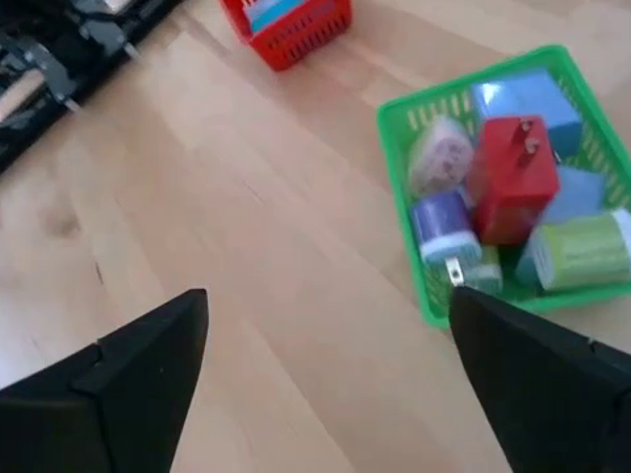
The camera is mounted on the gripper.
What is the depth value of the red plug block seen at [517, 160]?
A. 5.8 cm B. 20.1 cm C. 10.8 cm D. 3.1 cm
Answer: B.
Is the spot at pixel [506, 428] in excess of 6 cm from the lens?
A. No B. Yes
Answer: B.
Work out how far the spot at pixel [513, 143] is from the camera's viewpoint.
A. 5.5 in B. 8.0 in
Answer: B.
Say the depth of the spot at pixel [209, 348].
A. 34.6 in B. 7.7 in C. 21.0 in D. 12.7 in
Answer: D.
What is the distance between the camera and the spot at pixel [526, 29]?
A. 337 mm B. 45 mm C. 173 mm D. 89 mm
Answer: A.
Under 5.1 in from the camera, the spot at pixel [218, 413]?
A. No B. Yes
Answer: A.
